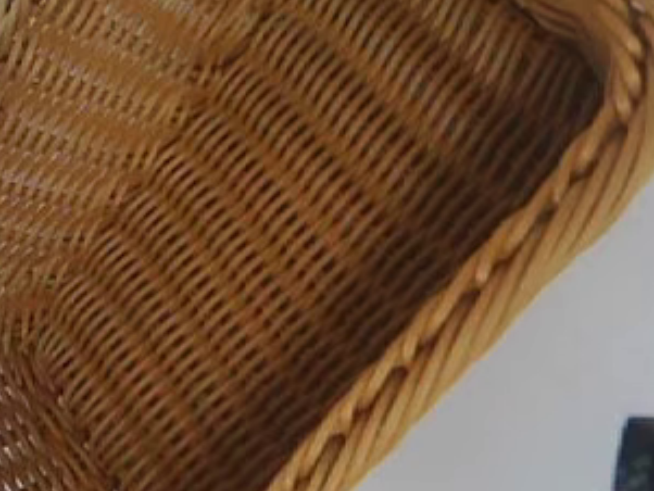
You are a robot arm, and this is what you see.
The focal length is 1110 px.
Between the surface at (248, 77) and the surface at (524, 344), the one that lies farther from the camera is the surface at (248, 77).
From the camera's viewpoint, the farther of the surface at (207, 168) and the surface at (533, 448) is the surface at (207, 168).
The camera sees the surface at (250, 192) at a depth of 14.3 inches.
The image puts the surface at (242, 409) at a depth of 14.2 inches.
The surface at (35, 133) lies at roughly 14.2 inches from the camera.
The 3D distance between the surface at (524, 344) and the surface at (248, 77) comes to 4.9 inches.
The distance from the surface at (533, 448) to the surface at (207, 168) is 5.4 inches.
